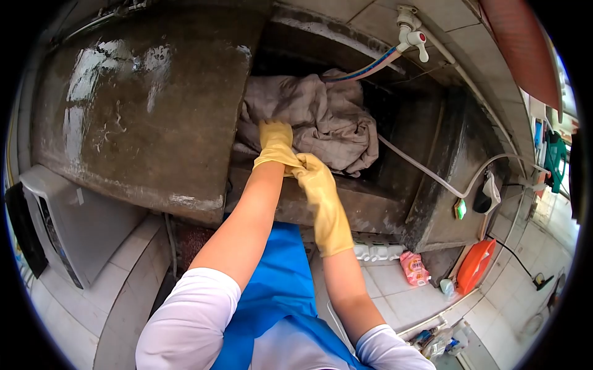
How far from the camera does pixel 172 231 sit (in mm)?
1138

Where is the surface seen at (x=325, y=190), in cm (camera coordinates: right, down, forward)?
(6.3, 2.6, 38.3)

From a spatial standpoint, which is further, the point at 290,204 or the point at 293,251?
the point at 293,251

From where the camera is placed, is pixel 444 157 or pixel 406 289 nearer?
pixel 444 157

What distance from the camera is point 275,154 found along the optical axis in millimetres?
381

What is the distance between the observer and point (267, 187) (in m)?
0.294

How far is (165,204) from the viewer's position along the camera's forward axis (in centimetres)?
39.1

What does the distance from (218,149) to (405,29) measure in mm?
473

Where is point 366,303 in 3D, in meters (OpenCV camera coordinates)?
(0.133, 0.233, 0.276)

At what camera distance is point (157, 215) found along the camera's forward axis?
40.06 inches

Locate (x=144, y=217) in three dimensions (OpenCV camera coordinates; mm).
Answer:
(-948, 255, 904)

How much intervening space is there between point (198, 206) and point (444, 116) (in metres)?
0.824

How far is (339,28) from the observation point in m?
0.388

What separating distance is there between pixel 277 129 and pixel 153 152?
1.064ft

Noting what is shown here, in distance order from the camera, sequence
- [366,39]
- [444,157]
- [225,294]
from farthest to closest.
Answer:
1. [444,157]
2. [366,39]
3. [225,294]

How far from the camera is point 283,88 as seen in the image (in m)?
0.607

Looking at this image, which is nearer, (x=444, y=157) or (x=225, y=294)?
(x=225, y=294)

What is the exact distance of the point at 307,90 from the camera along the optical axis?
0.583 m

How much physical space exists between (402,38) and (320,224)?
0.408m

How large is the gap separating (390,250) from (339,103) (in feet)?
3.904

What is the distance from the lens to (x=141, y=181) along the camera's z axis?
1.207 feet

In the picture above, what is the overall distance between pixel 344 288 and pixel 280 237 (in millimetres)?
438

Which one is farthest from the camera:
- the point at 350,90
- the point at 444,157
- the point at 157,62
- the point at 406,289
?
the point at 406,289
